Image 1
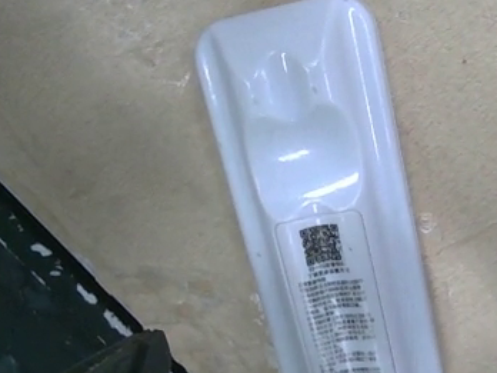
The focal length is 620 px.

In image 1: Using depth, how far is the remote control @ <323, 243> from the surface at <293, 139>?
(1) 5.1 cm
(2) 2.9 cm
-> (2)
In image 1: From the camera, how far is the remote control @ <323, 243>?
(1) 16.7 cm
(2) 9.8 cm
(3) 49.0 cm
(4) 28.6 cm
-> (1)
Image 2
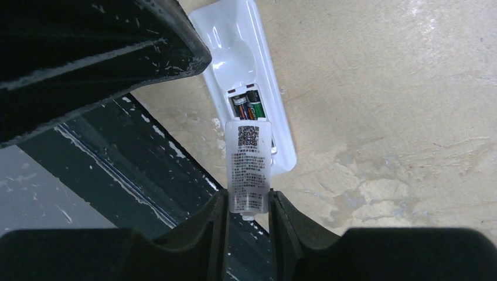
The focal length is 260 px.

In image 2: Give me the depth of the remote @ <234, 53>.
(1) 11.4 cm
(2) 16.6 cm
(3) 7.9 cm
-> (2)
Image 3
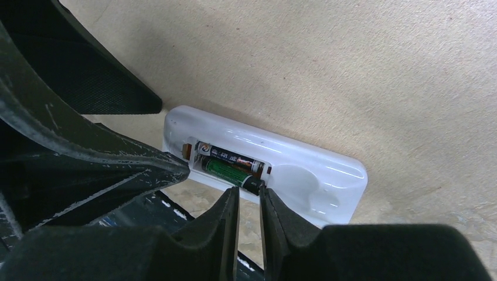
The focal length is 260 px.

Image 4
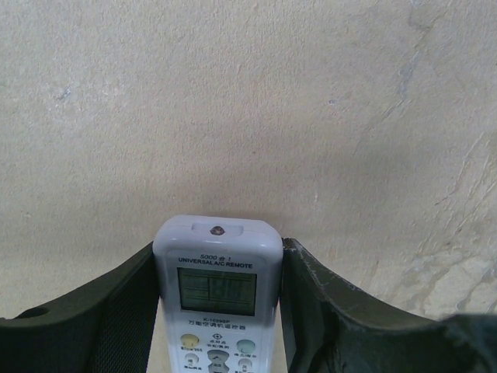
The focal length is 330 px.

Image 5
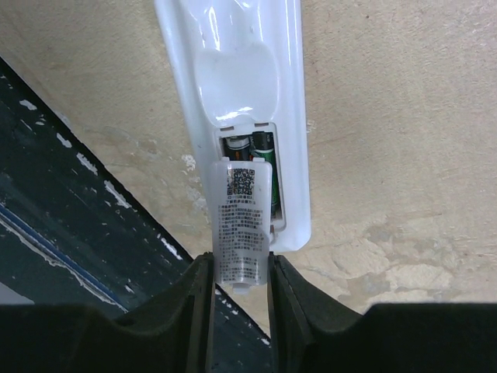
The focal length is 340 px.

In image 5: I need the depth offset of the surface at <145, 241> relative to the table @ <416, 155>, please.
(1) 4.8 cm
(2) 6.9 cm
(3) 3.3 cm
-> (3)
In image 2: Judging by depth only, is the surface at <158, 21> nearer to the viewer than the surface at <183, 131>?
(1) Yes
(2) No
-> (1)
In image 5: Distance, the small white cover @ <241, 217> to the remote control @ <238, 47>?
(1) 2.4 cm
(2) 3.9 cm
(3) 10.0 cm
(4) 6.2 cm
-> (4)
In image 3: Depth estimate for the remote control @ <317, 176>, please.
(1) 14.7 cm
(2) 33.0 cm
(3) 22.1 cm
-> (1)
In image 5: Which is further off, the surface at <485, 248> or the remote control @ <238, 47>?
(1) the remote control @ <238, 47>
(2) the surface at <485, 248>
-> (2)
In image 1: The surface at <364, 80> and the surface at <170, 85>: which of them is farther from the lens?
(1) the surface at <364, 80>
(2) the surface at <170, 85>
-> (2)
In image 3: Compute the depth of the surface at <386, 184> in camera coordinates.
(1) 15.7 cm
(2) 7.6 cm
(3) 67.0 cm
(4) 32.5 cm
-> (1)
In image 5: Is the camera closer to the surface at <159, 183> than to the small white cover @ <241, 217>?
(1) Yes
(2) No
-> (2)
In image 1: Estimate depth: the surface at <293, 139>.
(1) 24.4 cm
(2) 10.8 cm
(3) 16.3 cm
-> (3)
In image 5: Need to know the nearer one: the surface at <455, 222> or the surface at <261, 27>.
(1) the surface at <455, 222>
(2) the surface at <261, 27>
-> (2)
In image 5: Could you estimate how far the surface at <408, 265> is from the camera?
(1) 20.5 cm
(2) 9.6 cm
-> (1)
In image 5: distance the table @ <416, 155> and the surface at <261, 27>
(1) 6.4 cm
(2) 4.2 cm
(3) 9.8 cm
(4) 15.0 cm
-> (3)
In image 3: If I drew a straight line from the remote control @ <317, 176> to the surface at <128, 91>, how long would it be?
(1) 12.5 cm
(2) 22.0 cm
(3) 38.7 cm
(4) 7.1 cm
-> (1)
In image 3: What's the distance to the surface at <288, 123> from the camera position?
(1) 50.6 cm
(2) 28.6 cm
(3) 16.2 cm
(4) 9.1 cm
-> (3)
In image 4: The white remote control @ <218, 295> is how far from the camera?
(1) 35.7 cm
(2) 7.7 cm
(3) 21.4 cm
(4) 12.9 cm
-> (4)
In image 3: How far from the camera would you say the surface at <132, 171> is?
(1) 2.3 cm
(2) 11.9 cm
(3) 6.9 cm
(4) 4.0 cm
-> (2)
